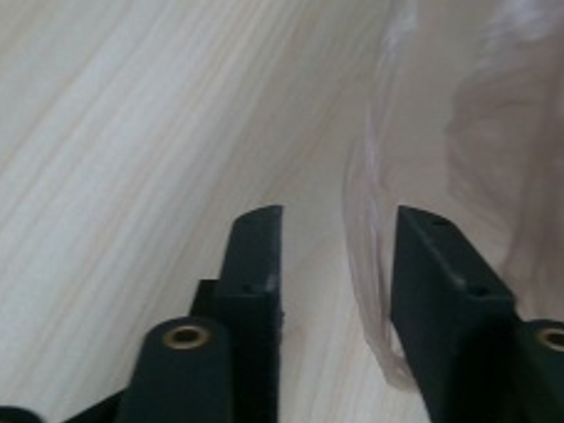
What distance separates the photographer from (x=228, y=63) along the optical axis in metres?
0.25

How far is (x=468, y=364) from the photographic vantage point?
76 mm

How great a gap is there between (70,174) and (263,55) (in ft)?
0.34

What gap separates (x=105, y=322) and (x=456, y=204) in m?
0.15

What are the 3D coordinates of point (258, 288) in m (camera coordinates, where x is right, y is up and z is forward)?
(-0.003, -0.011, 0.078)

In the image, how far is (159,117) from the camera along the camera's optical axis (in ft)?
0.78

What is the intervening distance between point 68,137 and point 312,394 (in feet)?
0.48

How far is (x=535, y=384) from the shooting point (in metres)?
0.06

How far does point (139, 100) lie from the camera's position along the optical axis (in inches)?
9.42

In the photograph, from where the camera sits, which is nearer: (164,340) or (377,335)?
(164,340)

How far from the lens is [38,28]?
24.9 centimetres

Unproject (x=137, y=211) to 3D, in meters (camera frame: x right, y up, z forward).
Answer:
(-0.058, 0.000, 0.218)

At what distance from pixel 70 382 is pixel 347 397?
0.327ft

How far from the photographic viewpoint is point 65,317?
0.654 feet

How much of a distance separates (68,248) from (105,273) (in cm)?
1.8

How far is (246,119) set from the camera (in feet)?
0.79

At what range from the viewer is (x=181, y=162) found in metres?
0.23

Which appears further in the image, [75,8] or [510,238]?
[75,8]

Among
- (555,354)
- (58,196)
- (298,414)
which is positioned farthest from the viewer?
(58,196)

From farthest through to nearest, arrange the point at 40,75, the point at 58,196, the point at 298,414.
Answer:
the point at 40,75 → the point at 58,196 → the point at 298,414

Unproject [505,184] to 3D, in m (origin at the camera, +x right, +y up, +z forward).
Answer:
(0.099, 0.012, 0.236)

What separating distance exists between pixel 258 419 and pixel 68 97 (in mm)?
198

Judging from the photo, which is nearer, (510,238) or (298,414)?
(298,414)
